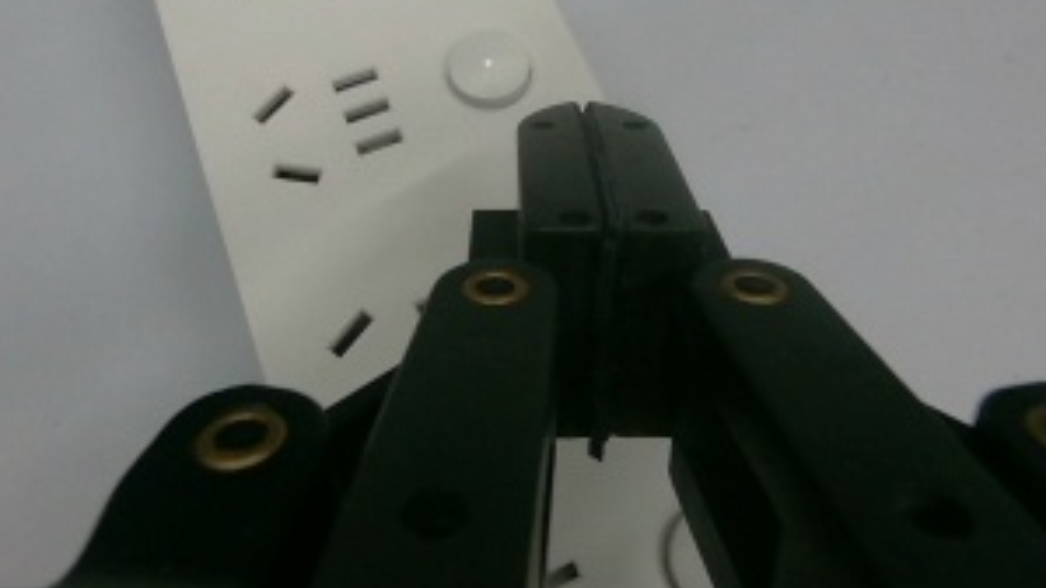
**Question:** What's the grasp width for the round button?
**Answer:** It's about 1.4 centimeters across.

